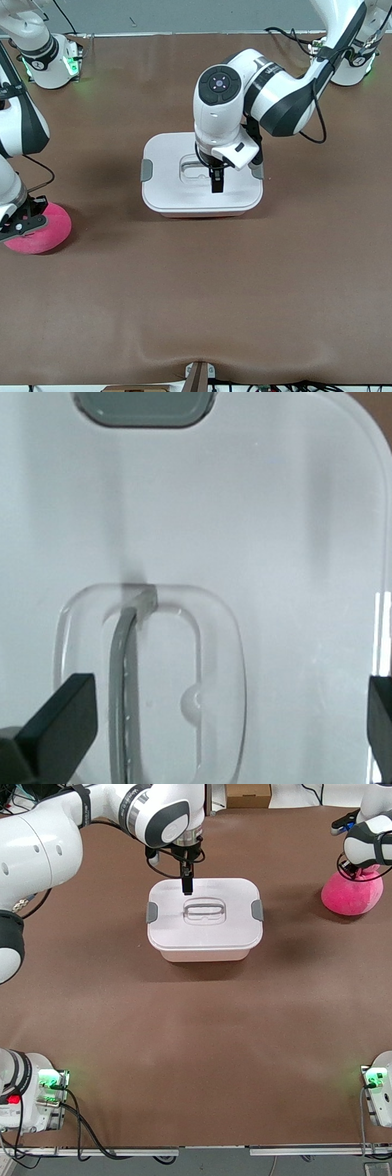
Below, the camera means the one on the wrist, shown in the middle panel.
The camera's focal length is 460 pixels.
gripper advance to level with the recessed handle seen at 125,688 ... 2.5 inches
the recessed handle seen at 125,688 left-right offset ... 2.3 inches to the left
